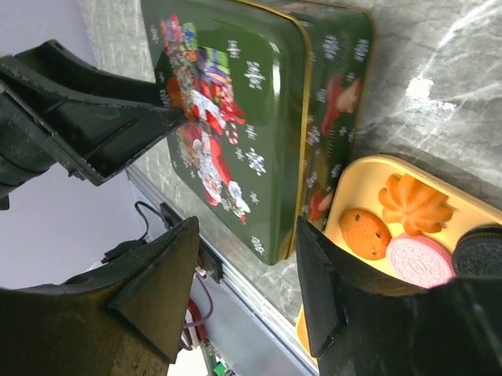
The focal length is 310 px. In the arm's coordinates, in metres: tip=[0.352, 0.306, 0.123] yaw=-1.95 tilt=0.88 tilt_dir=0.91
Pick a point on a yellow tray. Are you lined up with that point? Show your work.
Yellow tray: at (365, 176)
Where the gripper would land if lowered vertically: (360, 156)
Error right in the picture ≈ 0.004 m
Error up in the picture ≈ -0.017 m
Picture right, in the arm's axes = (cos(yaw), sin(yaw)) = (cos(-1.95), sin(-1.95)) = (-0.370, -0.929)
Picture up, in the arm's axes = (-sin(yaw), cos(yaw)) = (0.929, -0.370)
Move = error right × picture right + error up × picture up = 0.004 × (-0.370, -0.929) + (-0.017) × (0.929, -0.370) = (-0.017, 0.003) m
Target = tip + move = (0.352, 0.306) + (-0.017, 0.003) = (0.335, 0.309) m
Length of the move = √((-0.017)² + 0.003²) = 0.017 m
Lined up (within 0.02 m)? 0.017 < 0.02, so yes
